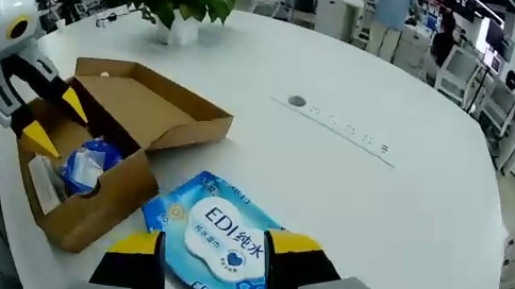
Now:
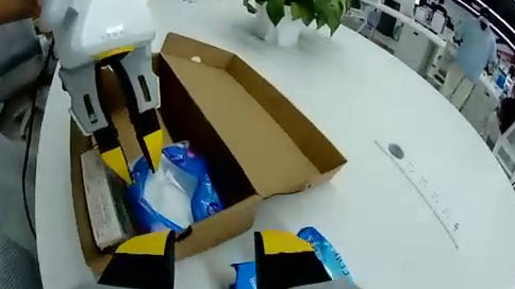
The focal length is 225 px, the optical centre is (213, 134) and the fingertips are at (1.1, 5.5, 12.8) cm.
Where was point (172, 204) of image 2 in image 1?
[93, 177]
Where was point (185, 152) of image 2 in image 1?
[100, 142]
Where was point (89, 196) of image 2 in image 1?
[37, 187]
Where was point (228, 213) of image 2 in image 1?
[124, 163]
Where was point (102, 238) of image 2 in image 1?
[47, 208]
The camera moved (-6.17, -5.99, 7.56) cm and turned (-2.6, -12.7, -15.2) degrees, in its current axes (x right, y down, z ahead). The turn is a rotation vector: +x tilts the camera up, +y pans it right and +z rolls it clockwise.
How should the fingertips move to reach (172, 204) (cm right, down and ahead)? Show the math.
In image 1: (93, 177)
Lens distortion: noticeable, but triangulation still works here
With the camera's turn undone = (93, 177) rotated by (2.6, 12.7, 15.2) degrees = (146, 140)
Parallax in y = 140 - 204 = -64 px
Pixels from centre = 140 - 134 = 6 px
Depth = (focal length × move down - pixels from centre × move ahead) / parallax = (225 × (-5.99) - 6 × 7.56) / (-64) = (-1347.75 - 45.36) / (-64) = -1393.11 / (-64) = 21.8 cm
Right of the camera ≈ -4.2 cm
Down from the camera ≈ 7.2 cm
Offset = (right, down, depth) - fingertips = (-4.2, 7.2, 21.8) - (1.1, 5.5, 12.8) = (-5.3, 1.7, 9.0) cm
Between the fingers? no
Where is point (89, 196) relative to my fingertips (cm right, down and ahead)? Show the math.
In image 1: (37, 187)
Lens distortion: too large to triangulate
Depth ≈ 19.6 cm
Right of the camera ≈ -12.5 cm
Down from the camera ≈ 6.3 cm
Offset = (right, down, depth) - fingertips = (-12.5, 6.3, 19.6) - (1.1, 5.5, 12.8) = (-13.6, 0.8, 6.8) cm
Between the fingers? no
